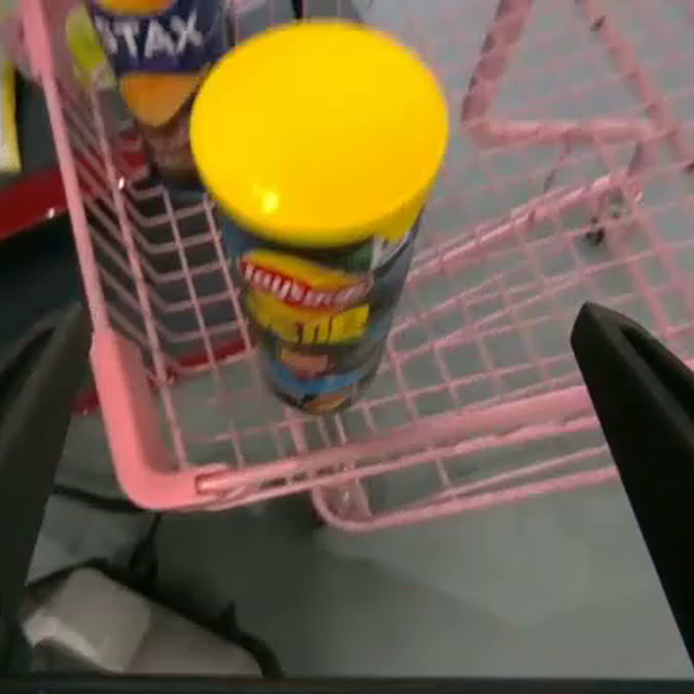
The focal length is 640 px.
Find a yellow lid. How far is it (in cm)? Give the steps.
Location: (322, 108)
Endpoints: (191, 133), (448, 133)
Apparent span = 448 − 191 = 257 px
Actual span ≈ 6.8 cm
Distance from the camera = focal length × actual span ÷ apparent span = 640 × 6.8 ÷ 257 = 16.9 cm
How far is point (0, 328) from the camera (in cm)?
101.5
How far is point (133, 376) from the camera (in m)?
0.268
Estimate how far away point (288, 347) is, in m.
0.255
